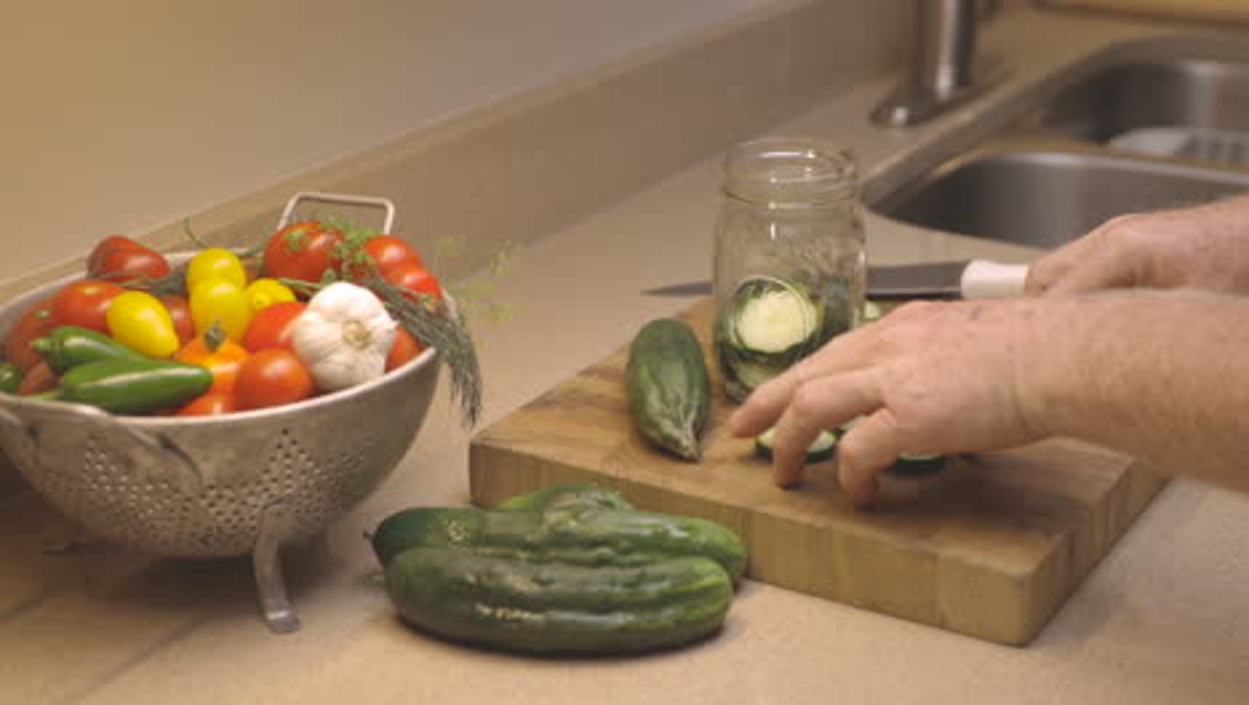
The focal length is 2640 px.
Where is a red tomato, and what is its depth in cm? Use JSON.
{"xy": [126, 260], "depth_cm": 147.5}
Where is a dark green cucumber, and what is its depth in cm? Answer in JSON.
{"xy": [561, 535], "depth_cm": 140.6}
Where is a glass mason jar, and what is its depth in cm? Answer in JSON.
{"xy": [785, 257], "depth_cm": 165.4}
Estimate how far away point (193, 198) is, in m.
1.72
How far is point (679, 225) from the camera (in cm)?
208.6
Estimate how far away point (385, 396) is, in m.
1.39
